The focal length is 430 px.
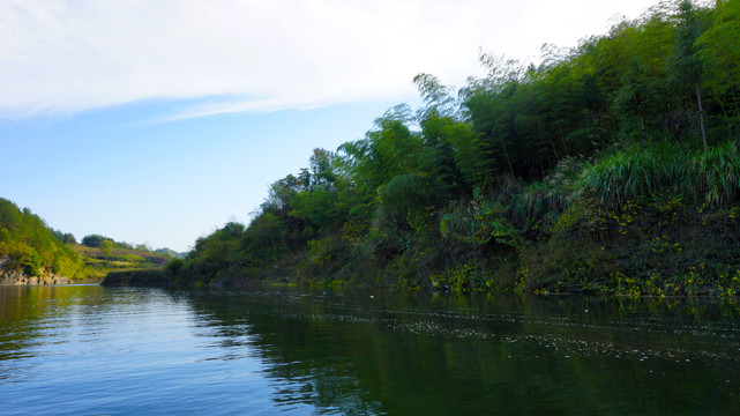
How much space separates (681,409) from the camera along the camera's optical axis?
10.9 feet

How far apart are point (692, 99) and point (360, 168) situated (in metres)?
13.7

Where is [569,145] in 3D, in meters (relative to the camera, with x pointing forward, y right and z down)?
(17.27, 8.07, -2.54)

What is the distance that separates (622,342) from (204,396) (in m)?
5.49

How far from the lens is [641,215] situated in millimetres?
13211

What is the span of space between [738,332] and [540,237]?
32.2 feet

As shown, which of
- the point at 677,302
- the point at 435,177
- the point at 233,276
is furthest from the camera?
the point at 233,276

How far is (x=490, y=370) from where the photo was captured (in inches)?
192

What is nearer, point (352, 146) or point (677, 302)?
point (677, 302)

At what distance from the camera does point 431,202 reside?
20.6 meters

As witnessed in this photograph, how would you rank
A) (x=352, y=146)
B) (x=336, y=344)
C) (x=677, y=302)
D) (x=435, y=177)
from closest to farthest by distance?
(x=336, y=344), (x=677, y=302), (x=435, y=177), (x=352, y=146)

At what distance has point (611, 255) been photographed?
1327cm

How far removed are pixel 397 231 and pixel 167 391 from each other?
1945 cm

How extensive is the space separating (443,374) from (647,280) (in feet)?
33.8

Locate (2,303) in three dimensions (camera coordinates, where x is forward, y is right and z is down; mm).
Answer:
(21250, -18248, 4734)

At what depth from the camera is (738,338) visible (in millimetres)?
5828

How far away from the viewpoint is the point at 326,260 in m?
33.2

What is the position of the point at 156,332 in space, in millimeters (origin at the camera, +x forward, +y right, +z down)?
(9648, -4820, 2801)

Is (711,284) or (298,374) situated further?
(711,284)

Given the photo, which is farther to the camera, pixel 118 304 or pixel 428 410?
pixel 118 304

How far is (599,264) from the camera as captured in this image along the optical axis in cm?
1340

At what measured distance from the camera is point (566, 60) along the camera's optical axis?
708 inches

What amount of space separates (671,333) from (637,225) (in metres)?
7.80
